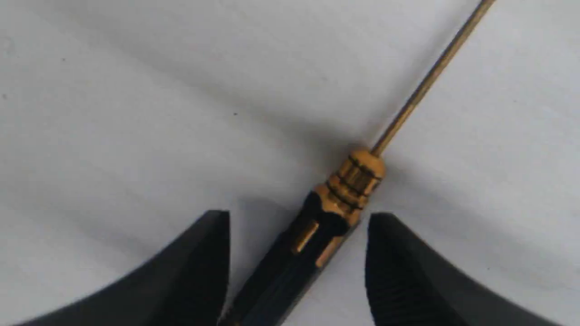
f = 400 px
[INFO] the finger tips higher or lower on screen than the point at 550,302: higher
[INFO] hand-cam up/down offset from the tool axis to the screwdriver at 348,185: up by 1.4 cm
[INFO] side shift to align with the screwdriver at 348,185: right by 1.5 cm
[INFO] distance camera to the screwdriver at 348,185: 12.3 cm
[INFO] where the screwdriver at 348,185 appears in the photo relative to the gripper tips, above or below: above
